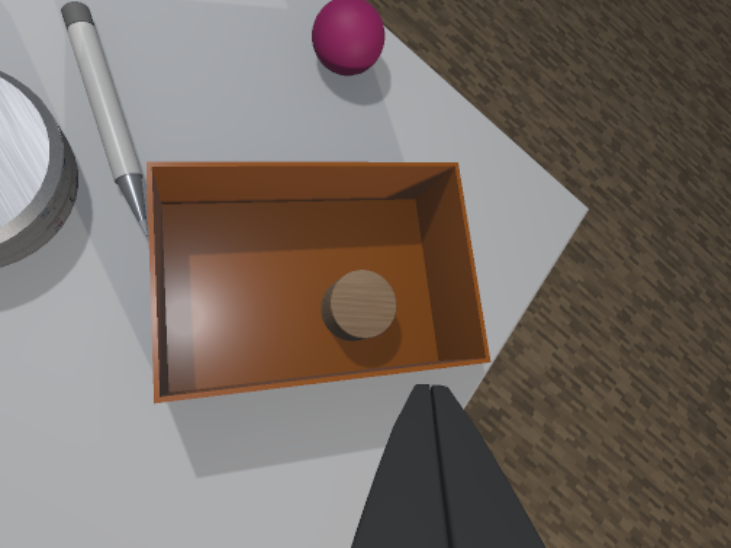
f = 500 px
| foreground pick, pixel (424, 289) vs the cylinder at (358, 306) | the cylinder at (358, 306) |
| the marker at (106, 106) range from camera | 23.0 cm |
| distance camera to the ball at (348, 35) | 25.1 cm |
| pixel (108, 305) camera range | 22.6 cm |
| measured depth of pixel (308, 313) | 25.1 cm |
